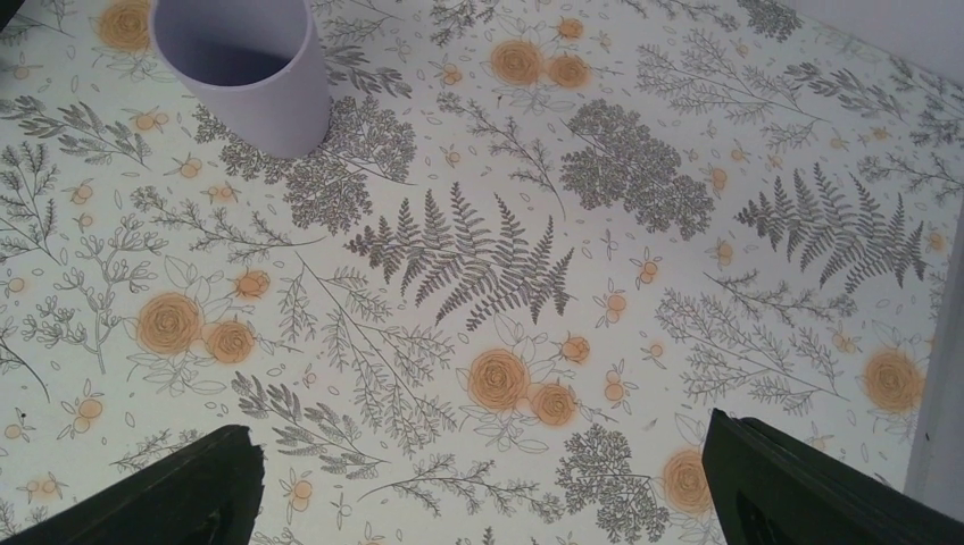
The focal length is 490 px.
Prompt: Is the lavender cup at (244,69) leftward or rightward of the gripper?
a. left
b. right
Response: a

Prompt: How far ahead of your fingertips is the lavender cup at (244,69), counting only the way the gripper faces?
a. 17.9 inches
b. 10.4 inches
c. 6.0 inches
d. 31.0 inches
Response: b

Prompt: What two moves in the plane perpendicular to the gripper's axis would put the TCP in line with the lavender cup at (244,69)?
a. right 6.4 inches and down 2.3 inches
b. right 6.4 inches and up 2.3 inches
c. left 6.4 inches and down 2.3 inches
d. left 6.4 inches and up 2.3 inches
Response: d

